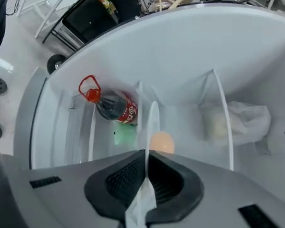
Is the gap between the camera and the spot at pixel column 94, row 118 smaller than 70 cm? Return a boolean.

true

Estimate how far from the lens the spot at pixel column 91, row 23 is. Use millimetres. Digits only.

612

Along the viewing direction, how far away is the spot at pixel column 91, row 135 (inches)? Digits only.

11.5

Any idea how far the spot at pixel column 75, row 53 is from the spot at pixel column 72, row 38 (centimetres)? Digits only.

112.3

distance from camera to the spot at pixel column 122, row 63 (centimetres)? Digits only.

20.2

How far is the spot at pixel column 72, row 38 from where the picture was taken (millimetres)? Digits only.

782

